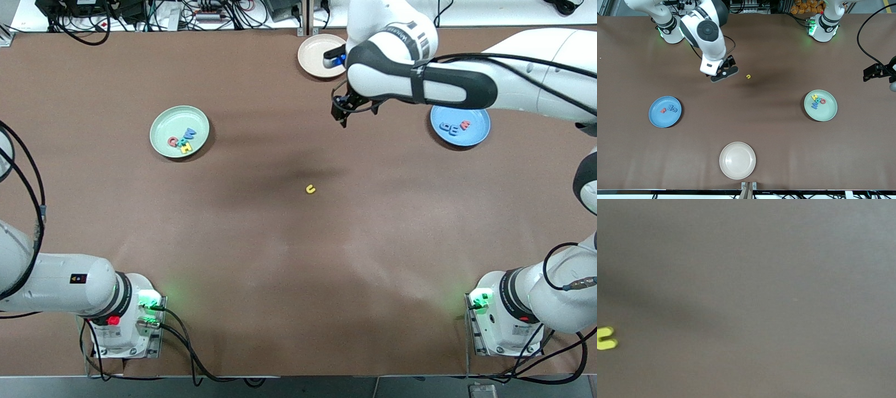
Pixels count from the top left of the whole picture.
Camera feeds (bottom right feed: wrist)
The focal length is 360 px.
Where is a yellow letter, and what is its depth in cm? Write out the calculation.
Position in the image: (602, 339)
Endpoints: (601, 327), (606, 350)
Size in the image = √((606 − 601)² + (350 − 327)²) = 24 px
Physical size ≈ 2.6 cm
Depth = focal length × physical size / size in the image = 360 × 2.6 / 24 = 39.0 cm
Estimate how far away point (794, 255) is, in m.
0.369
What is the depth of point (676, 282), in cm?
37.8
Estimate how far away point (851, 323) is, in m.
0.385
